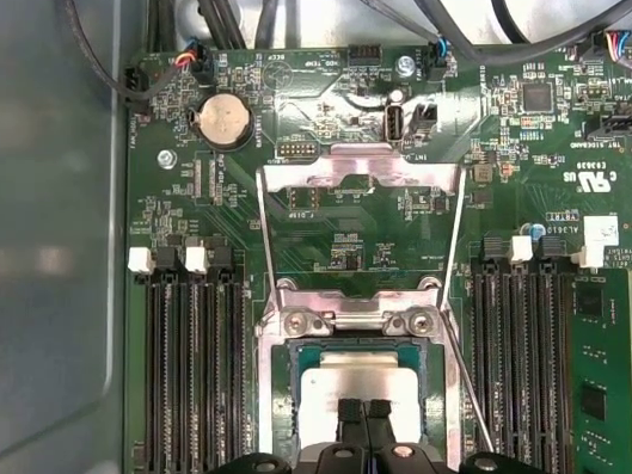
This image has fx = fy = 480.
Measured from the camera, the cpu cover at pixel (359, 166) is 179 millimeters away.
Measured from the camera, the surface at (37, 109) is 141 millimeters away.
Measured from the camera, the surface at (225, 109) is 183 millimeters away.
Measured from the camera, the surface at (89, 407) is 166 millimeters away.
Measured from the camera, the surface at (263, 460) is 106 millimeters away.
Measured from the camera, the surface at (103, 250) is 178 millimeters away.
